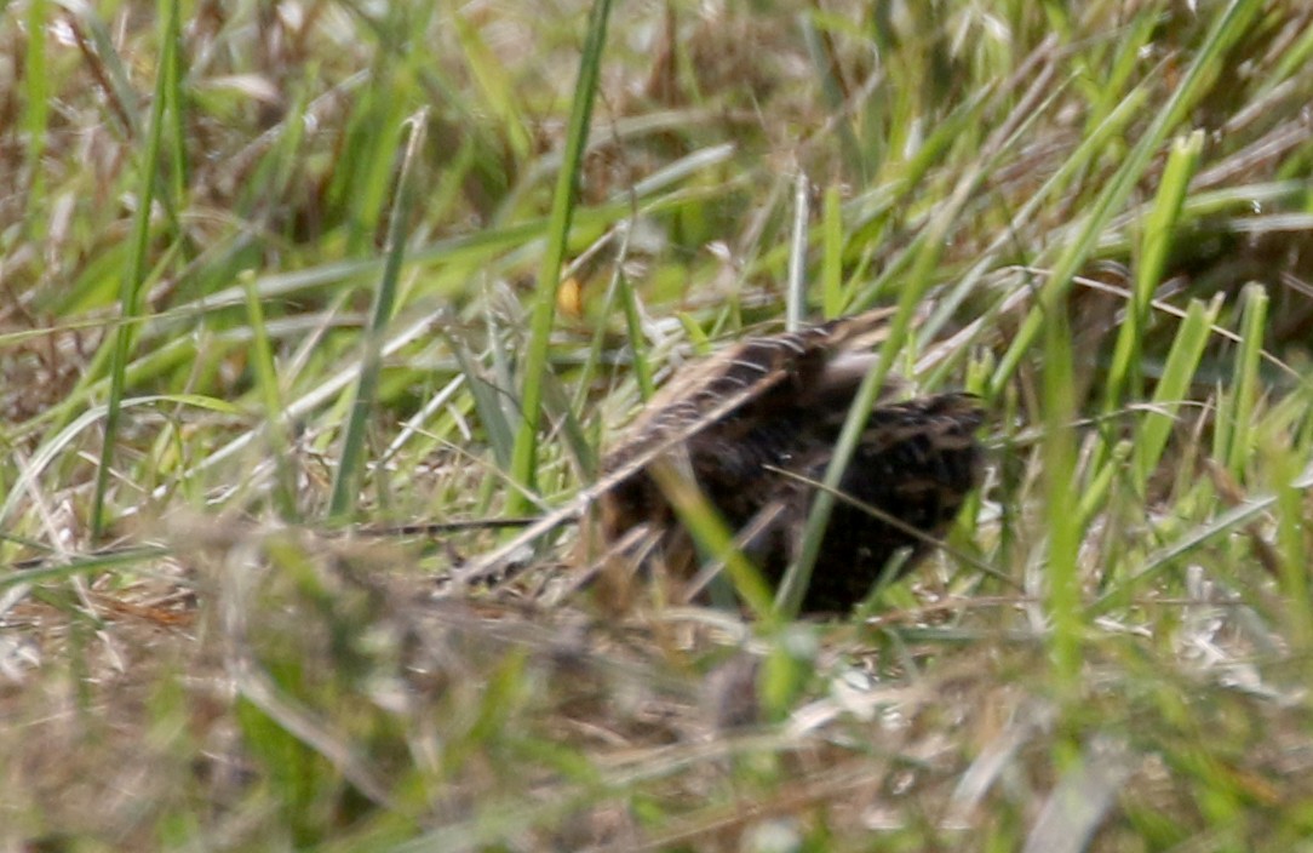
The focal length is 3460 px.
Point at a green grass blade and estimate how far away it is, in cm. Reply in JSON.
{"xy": [1151, 267], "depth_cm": 102.8}
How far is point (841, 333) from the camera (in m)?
0.932
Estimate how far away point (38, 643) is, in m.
0.883
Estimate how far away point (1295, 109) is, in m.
1.185
